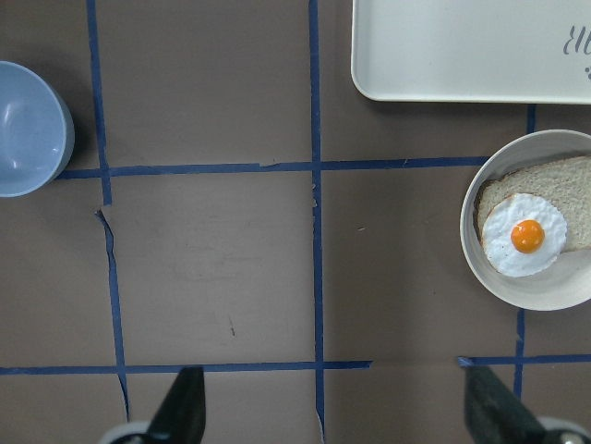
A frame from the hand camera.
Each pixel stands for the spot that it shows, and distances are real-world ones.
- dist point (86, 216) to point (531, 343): 0.545 metres.
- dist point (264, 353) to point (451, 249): 0.252 metres.
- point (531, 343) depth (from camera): 0.511 metres.
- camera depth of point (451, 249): 0.496 metres.
